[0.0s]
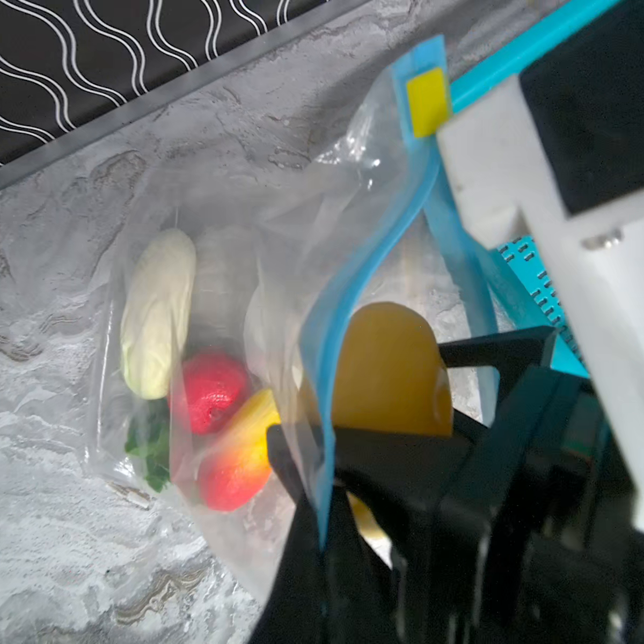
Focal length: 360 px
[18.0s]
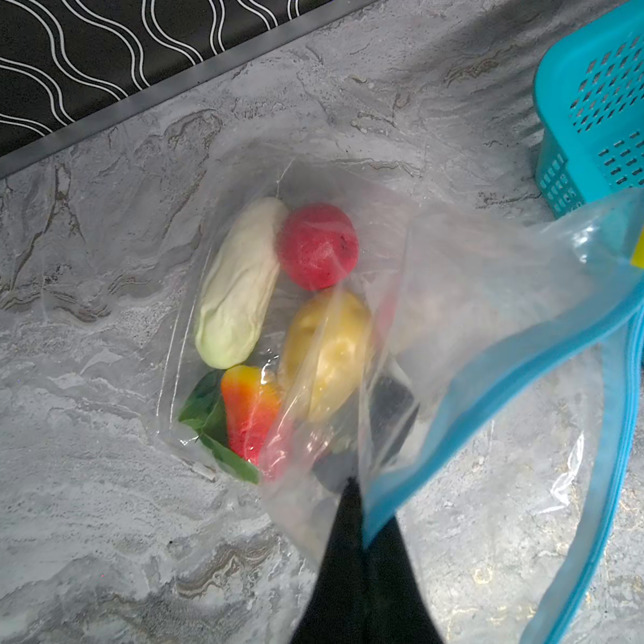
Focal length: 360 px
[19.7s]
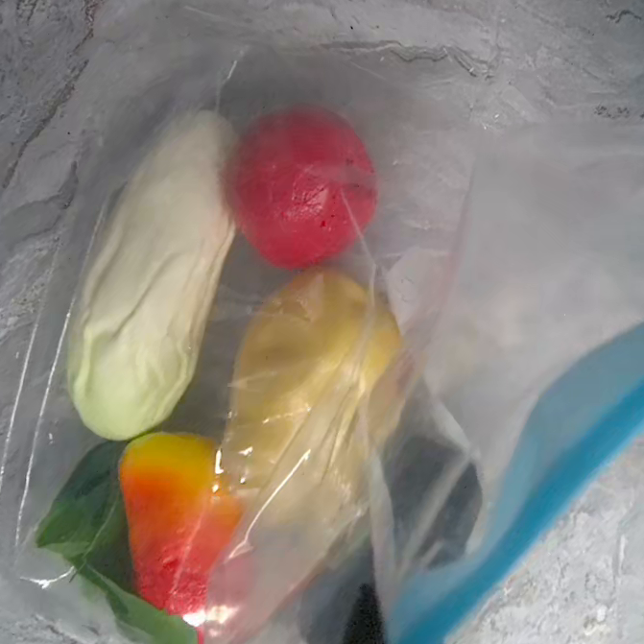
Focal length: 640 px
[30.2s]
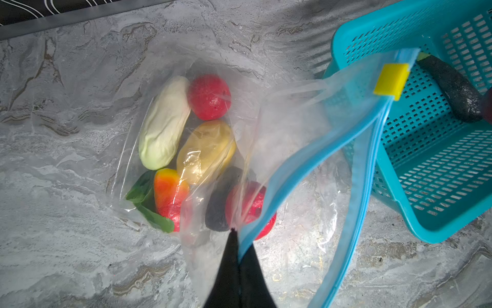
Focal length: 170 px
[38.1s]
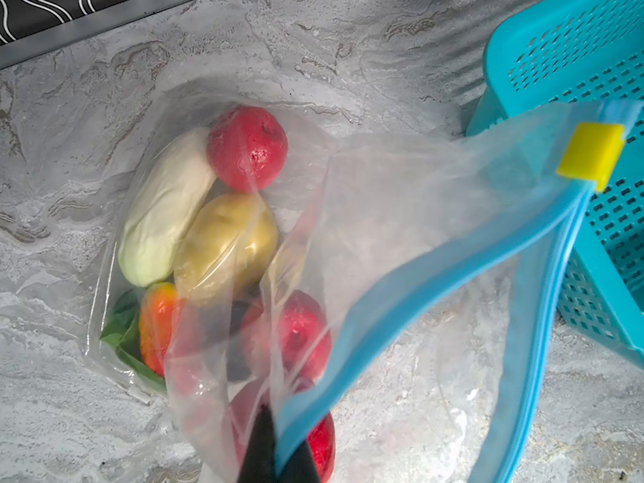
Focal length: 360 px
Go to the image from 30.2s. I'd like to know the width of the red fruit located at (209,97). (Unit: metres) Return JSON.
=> {"estimate_m": 0.058}
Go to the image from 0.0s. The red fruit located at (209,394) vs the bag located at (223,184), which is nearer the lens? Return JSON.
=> {"estimate": "red fruit"}
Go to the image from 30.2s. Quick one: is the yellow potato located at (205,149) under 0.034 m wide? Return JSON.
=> {"estimate": false}
